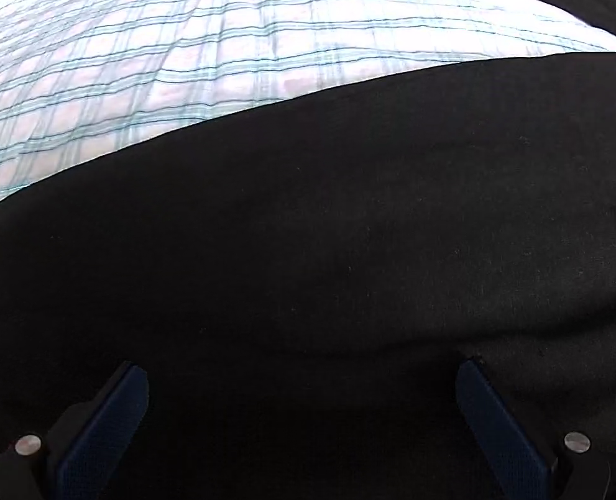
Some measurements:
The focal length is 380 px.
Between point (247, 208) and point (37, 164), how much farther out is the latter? Approximately 2.4 centimeters.
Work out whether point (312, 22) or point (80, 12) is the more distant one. Point (80, 12).
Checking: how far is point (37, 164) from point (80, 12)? Approximately 18.6 centimeters.
